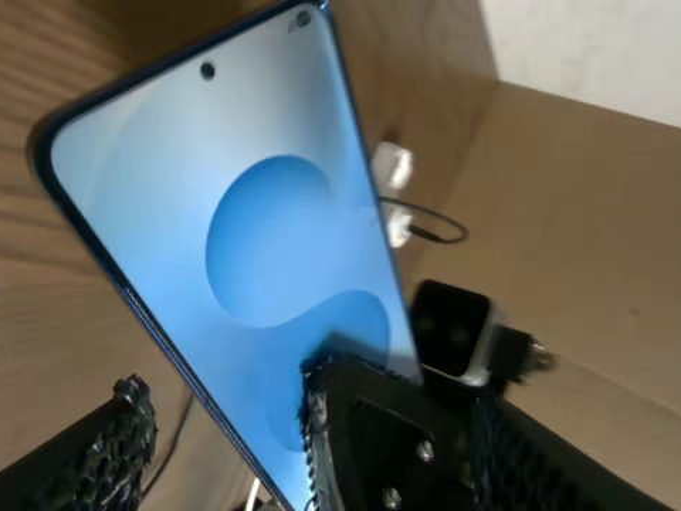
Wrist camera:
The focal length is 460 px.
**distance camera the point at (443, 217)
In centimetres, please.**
91.7 cm

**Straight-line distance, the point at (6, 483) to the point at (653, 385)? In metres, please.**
0.927 m

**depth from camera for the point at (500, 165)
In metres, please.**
0.883 m

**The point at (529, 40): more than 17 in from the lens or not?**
yes

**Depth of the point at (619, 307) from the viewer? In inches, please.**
31.4 in

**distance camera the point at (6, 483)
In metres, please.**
0.057 m

